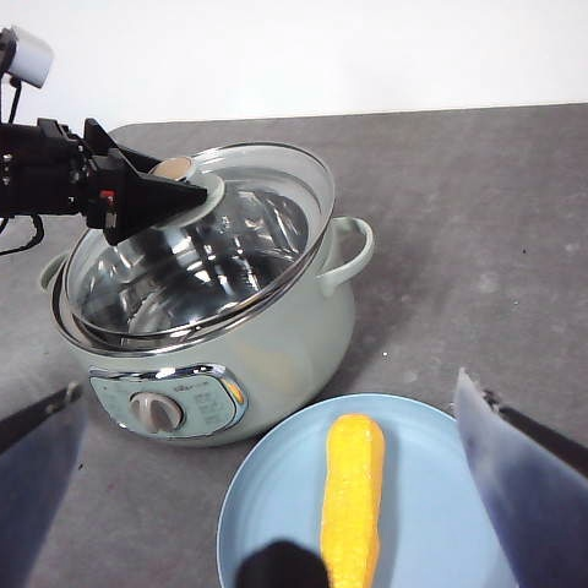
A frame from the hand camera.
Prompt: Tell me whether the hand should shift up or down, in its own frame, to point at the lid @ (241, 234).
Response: Down

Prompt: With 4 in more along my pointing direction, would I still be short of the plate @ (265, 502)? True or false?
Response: True

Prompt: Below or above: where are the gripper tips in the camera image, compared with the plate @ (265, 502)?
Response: Above

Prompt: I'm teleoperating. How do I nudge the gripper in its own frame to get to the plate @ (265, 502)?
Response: 0.6 cm to the left, then 22.1 cm down, then 21.0 cm forward

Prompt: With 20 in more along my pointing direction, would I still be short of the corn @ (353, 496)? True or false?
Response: False

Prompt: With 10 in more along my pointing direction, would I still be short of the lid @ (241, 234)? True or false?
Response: True

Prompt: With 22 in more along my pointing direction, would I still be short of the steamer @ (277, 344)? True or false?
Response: False

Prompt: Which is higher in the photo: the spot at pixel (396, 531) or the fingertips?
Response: The fingertips

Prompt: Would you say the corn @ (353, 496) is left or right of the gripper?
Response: Right

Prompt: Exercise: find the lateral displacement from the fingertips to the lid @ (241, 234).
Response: 3.2 cm to the left

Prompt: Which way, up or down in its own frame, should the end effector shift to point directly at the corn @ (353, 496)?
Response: Down

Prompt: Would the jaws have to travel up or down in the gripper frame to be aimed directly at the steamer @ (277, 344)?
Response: Down

